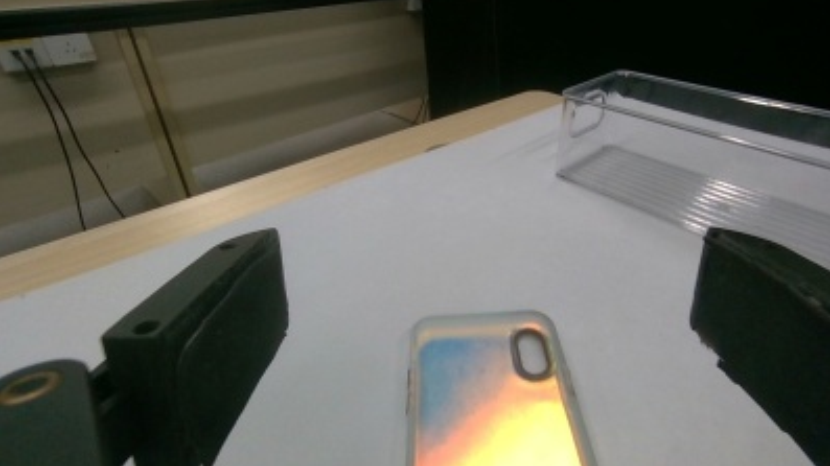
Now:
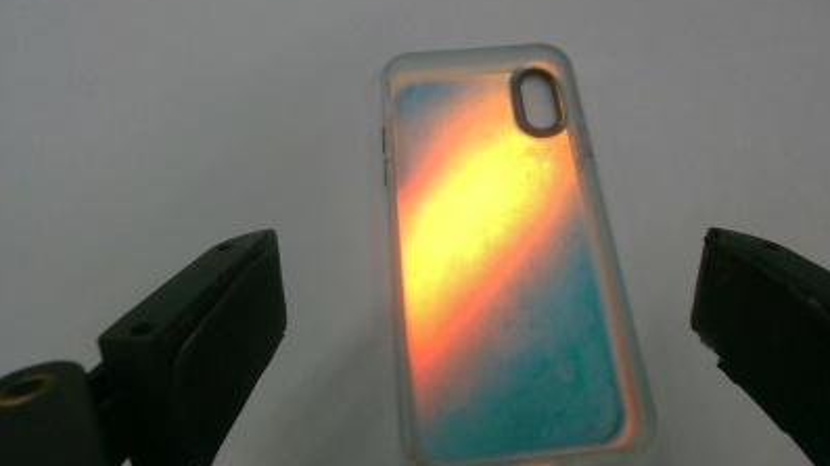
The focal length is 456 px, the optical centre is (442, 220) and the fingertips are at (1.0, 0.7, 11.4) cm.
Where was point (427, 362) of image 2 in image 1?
out of view
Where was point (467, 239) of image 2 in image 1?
[473, 464]
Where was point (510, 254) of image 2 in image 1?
out of view
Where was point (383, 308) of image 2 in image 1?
out of view
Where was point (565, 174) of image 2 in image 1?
[555, 410]
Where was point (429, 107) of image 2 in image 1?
[446, 357]
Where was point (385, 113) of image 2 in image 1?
[412, 359]
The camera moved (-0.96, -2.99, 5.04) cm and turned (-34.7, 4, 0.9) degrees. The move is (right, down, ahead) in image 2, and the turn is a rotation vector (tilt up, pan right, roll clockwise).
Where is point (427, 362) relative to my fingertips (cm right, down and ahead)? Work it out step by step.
Match in image 1: out of view, so can't triangulate
Depth ≈ 14.3 cm
Right of the camera = (x - centre x) · depth / focal length = (427 - 442) · 14.3 / 456 = -0.5 cm
Down from the camera = (y - centre y) · depth / focal length = (362 - 220) · 14.3 / 456 = 4.5 cm
From the fingertips = (right, down, depth) - fingertips = (-0.5, 4.5, 14.3) - (1.0, 0.7, 11.4) = (-1.5, 3.8, 2.9) cm
Would the fingertips close on that exact spot? no
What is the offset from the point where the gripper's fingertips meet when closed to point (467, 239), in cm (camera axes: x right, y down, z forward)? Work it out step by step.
Match in image 1: (473, 464)
Lens distortion: small
With the camera's turn undone = (473, 464) rotated by (34.7, -4, -0.9) degrees = (440, 167)
Shift in y = 167 - 239 = -72 px
Pixels from centre = 167 - 220 = -53 px
Depth = (focal length · move down - pixels from centre · move ahead) / shift = (456 · (-2.99) - (-53) · 5.04) / (-72) = (-1363.44 - (-267.12)) / (-72) = -1096.32 / (-72) = 15.2 cm
Right of the camera = (x - centre x) · depth / focal length = (467 - 442) · 15.2 / 456 = 0.8 cm
Down from the camera = (y - centre y) · depth / focal length = (239 - 220) · 15.2 / 456 = 0.6 cm
From the fingertips = (right, down, depth) - fingertips = (0.8, 0.6, 15.2) - (1.0, 0.7, 11.4) = (-0.2, -0.1, 3.8) cm
Would the fingertips close on that exact spot? no
